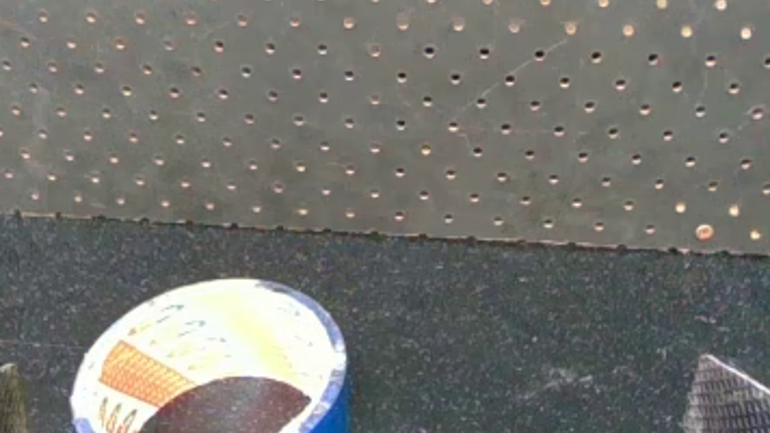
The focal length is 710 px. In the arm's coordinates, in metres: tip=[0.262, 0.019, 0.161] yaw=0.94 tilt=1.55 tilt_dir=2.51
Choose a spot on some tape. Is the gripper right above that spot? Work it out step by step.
Tape: pixel (217, 405)
Going straight down, the gripper lands: below the image
Gap right in the image: about -0.062 m
Gap up in the image: about 0.123 m
Image right, in the arm's axes = (cos(yaw), sin(yaw)) = (cos(0.94), sin(0.94)) = (0.590, 0.808)
Image up, in the arm's axes = (-sin(yaw), cos(yaw)) = (-0.808, 0.590)
Move = gap right * image right + gap up * image up = -0.062 * (0.590, 0.808) + 0.123 * (-0.808, 0.590) = (-0.136, 0.022) m
Target = tip + move = (0.262, 0.019) + (-0.136, 0.022) = (0.126, 0.041) m
Length of the move = sqrt((-0.136)^2 + 0.022^2) = 0.138 m
Lined up (within 0.02 m)? 0.138 >= 0.02, so no
